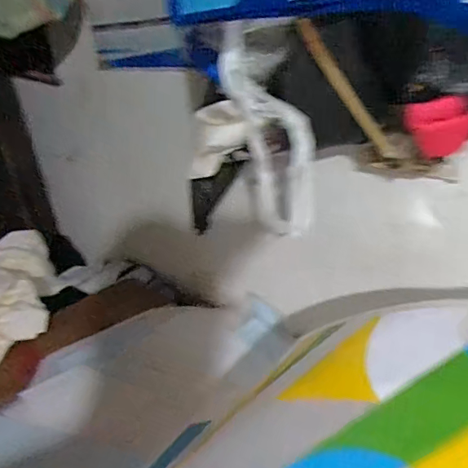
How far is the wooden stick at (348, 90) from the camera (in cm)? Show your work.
Edges: (299, 19), (391, 159)
Physical size ≈ 18.1 cm
Size in the image = √((391 − 299)² + (159 − 19)²) = 168 px
Focal length ≈ 470 px
Distance from the camera = focal length × physical size / size in the image = 470 × 18.1 / 168 = 50.6 cm
